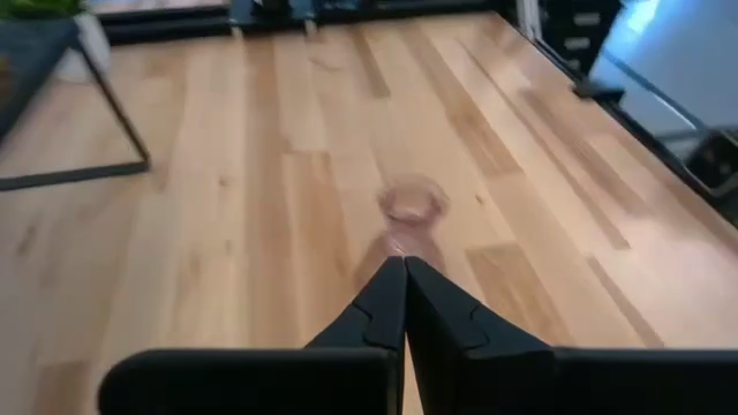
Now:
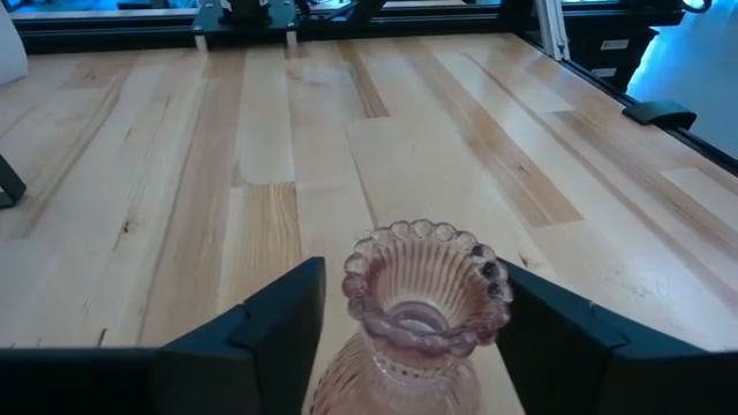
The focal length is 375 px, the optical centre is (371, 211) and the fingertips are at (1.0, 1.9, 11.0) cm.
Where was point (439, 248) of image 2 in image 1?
[422, 190]
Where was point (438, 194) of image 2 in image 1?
[426, 157]
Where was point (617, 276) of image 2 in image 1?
[538, 212]
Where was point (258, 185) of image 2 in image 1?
[303, 152]
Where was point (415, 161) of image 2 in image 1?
[411, 134]
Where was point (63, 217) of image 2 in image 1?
[181, 177]
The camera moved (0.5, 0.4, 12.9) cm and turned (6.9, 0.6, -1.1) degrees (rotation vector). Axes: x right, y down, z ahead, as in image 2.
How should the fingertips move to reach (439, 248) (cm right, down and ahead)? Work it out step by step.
Match in image 1: (422, 190)
Lens distortion: small, but the point shifts too little to triangulate reliably
Depth by eye ≈ 9.8 cm
Right of the camera = (x - centre x) · depth / focal length = (439 - 371) · 9.8 / 375 = 1.8 cm
Down from the camera = (y - centre y) · depth / focal length = (248 - 211) · 9.8 / 375 = 1.0 cm
From the fingertips = (right, down, depth) - fingertips = (1.8, 1.0, 9.8) - (1.0, 1.9, 11.0) = (0.8, -0.9, -1.2) cm
Between the fingers? maybe
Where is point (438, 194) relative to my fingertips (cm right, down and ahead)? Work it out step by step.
Match in image 1: (426, 157)
Lens distortion: small, but the point shifts too little to triangulate reliably
Depth by eye ≈ 26.3 cm
Right of the camera = (x - centre x) · depth / focal length = (438 - 371) · 26.3 / 375 = 4.7 cm
Down from the camera = (y - centre y) · depth / focal length = (194 - 211) · 26.3 / 375 = -1.2 cm
From the fingertips = (right, down, depth) - fingertips = (4.7, -1.2, 26.3) - (1.0, 1.9, 11.0) = (3.7, -3.1, 15.3) cm
Between the fingers? no
